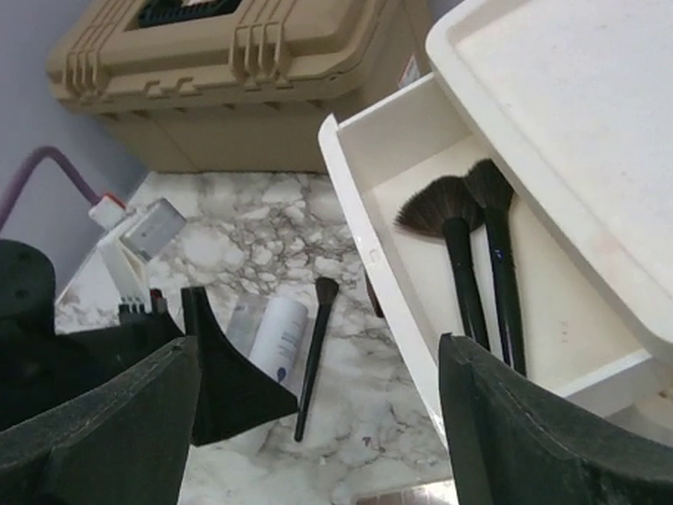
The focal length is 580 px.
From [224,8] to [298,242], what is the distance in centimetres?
26.3

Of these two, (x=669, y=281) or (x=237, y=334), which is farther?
(x=237, y=334)

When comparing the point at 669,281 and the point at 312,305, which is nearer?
the point at 669,281

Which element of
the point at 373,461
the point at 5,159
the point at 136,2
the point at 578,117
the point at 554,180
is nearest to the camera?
the point at 554,180

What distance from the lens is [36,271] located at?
300 millimetres

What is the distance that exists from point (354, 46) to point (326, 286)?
0.801ft

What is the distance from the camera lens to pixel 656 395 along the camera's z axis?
296mm

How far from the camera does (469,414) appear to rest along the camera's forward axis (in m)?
0.117

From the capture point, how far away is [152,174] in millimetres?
882

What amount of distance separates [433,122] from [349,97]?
0.551ft

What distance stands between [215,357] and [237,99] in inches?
12.82

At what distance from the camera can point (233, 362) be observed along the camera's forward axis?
0.380 metres

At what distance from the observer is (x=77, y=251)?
872 millimetres

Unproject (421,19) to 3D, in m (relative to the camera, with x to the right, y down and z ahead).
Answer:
(0.095, -0.259, 0.651)

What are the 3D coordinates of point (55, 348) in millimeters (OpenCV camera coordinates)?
(-151, 51, 308)

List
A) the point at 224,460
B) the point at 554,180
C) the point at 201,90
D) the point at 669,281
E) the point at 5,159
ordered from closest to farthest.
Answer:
the point at 669,281 → the point at 554,180 → the point at 224,460 → the point at 201,90 → the point at 5,159

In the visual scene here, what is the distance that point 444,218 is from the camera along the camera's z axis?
1.293ft

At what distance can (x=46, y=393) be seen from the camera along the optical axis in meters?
0.310

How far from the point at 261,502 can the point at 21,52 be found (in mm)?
648

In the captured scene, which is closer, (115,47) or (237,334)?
(237,334)

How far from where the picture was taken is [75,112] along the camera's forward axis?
0.740 metres

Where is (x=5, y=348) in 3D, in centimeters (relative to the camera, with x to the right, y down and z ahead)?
(-16.6, 4.8, 28.6)

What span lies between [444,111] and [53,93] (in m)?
0.539
